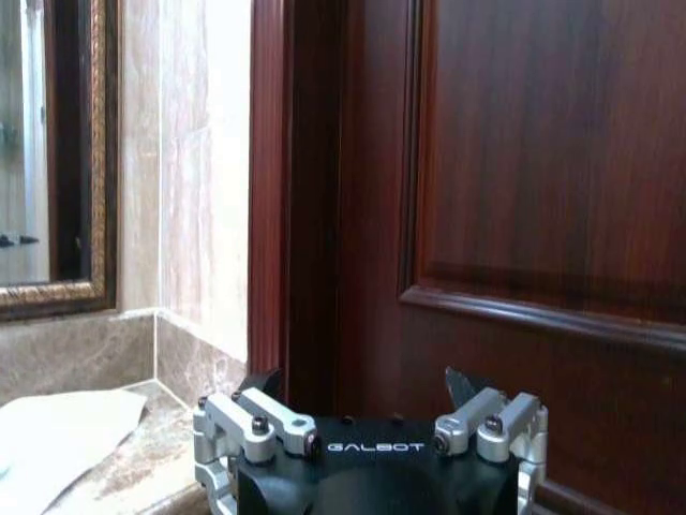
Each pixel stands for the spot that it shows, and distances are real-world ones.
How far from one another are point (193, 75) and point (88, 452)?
0.516m

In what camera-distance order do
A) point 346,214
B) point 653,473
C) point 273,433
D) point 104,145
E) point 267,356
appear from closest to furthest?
point 273,433 → point 653,473 → point 267,356 → point 346,214 → point 104,145

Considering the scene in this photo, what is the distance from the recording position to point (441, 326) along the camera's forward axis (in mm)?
441

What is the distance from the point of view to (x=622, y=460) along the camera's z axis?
1.058ft

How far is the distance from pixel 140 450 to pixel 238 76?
1.552 ft

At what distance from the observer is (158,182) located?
77.4 centimetres

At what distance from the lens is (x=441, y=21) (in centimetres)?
43.6

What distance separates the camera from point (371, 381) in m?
0.515

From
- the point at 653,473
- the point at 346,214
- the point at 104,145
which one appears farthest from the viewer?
the point at 104,145

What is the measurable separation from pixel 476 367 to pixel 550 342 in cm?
8.4

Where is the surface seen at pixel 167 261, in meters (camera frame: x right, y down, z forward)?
(-0.388, -0.002, 0.754)

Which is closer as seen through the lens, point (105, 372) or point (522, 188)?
point (522, 188)

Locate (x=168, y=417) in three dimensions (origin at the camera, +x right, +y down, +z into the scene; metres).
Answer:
(-0.322, 0.212, 0.629)

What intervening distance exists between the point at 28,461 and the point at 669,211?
0.781 m

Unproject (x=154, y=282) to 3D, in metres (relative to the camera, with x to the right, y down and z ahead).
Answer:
(-0.428, 0.034, 0.777)

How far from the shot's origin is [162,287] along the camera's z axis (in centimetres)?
77.1

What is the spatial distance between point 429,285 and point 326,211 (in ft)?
0.587

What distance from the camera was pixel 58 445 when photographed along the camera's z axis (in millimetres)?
512

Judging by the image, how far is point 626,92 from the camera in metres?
0.317

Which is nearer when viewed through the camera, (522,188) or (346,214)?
(522,188)

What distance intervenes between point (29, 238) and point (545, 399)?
212.5cm

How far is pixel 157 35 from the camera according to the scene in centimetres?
77.0

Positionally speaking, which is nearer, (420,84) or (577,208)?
(577,208)
